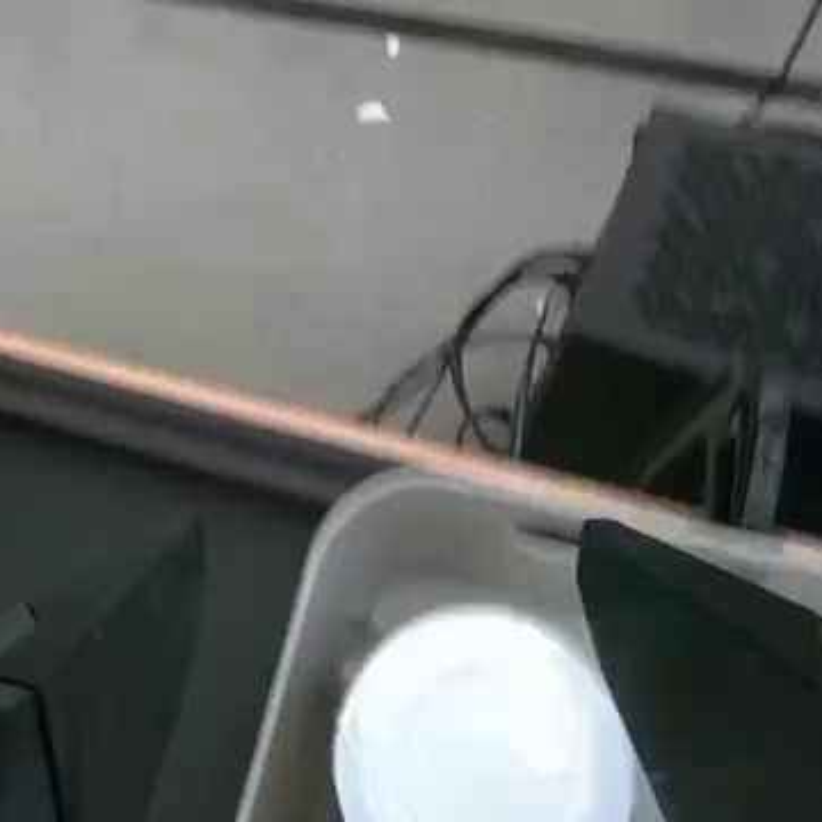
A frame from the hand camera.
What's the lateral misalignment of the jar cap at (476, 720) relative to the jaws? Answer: Right: 0.013 m.
